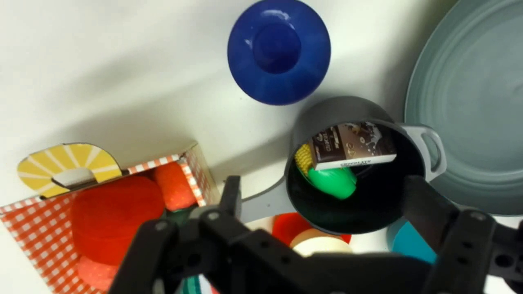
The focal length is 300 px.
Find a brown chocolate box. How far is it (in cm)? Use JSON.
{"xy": [353, 145], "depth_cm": 27.4}
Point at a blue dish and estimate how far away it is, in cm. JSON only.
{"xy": [279, 52], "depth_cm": 22.1}
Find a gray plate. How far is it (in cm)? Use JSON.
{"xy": [478, 114], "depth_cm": 31.1}
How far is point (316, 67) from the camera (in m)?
0.224
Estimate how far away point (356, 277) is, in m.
0.087
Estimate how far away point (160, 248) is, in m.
0.096
